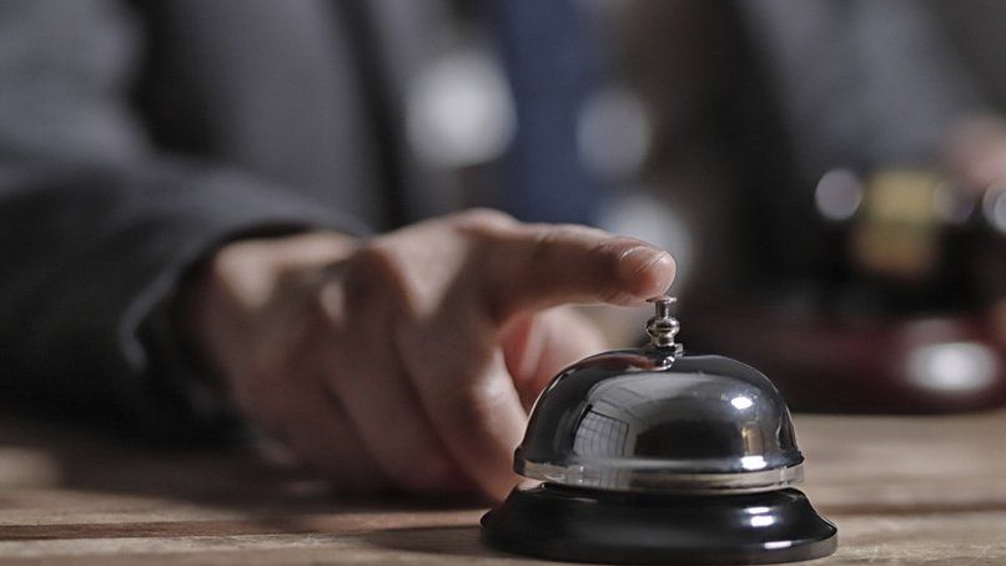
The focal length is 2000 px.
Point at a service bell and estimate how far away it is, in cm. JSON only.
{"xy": [659, 464], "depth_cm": 47.3}
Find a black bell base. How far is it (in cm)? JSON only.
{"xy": [659, 526], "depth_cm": 47.0}
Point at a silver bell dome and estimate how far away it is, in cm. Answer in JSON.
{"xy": [660, 424], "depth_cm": 47.6}
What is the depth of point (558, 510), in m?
0.484
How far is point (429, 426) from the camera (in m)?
0.557
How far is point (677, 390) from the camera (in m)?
0.484
